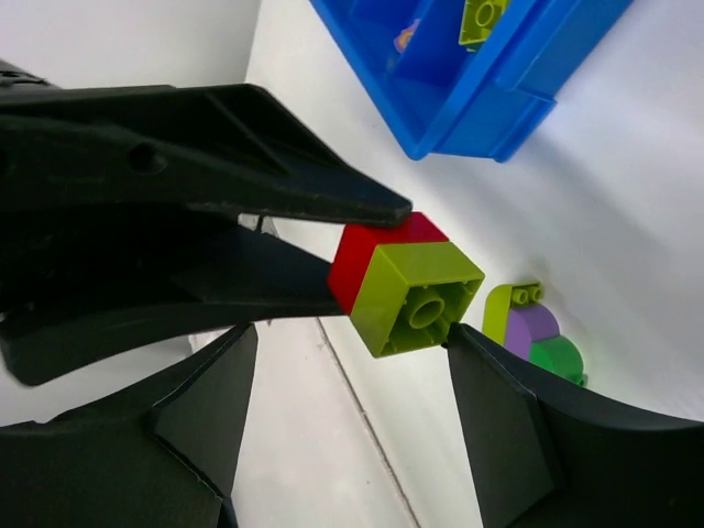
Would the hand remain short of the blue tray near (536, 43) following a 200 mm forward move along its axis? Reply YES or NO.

NO

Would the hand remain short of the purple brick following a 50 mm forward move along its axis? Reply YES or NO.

YES

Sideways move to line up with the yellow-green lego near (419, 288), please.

Right 22 mm

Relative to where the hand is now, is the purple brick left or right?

Right

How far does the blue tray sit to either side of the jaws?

Right 90 mm

